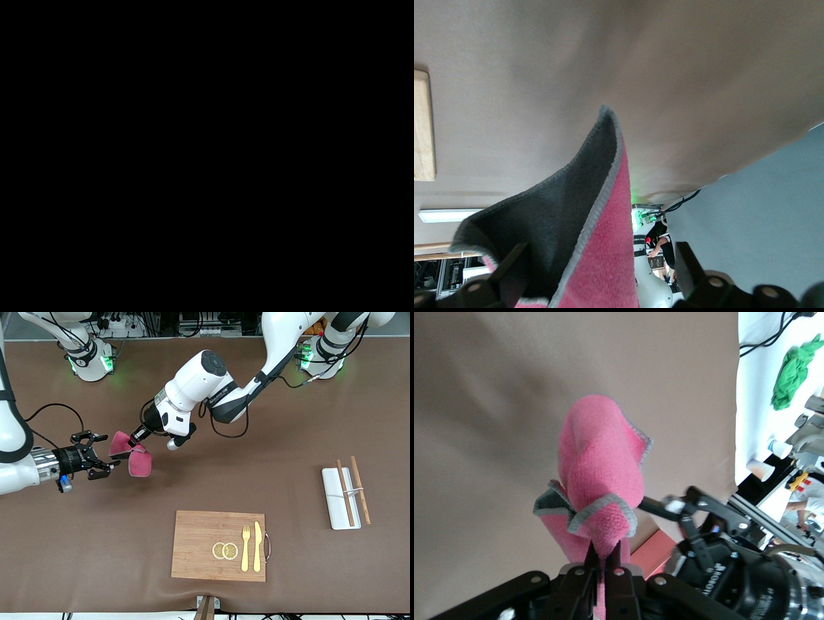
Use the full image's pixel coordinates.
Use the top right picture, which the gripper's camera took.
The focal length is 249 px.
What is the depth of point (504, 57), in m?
0.32
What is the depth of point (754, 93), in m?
0.47
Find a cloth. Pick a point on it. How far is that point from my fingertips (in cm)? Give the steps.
Where the fingertips would meet: at (604, 245), depth: about 16.4 cm
Cloth: at (607, 270), depth: about 15.4 cm
Ahead = object depth - fingertip depth = 15.4 - 16.4 = -1.0 cm
Right of the fingertips: about 0.2 cm
Down from the fingertips: about 1.2 cm
Straight-line distance = sqrt(ahead^2 + right^2 + down^2) = sqrt((-1.0)^2 + 0.2^2 + 1.2^2) = 1.6 cm
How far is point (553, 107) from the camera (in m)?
0.42
